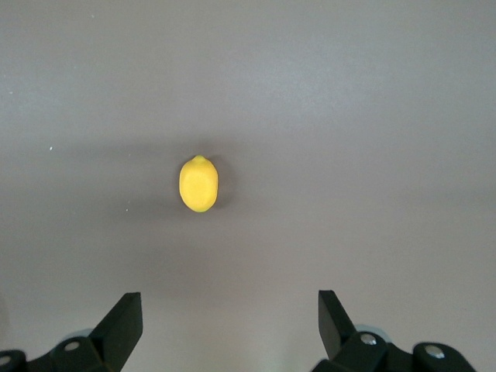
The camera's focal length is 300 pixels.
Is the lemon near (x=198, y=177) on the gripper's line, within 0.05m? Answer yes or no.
no
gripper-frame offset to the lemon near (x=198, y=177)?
0.066m to the left / 0.039m up / 0.310m forward
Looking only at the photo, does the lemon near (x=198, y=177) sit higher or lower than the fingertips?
higher
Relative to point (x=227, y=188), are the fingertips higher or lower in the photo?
lower
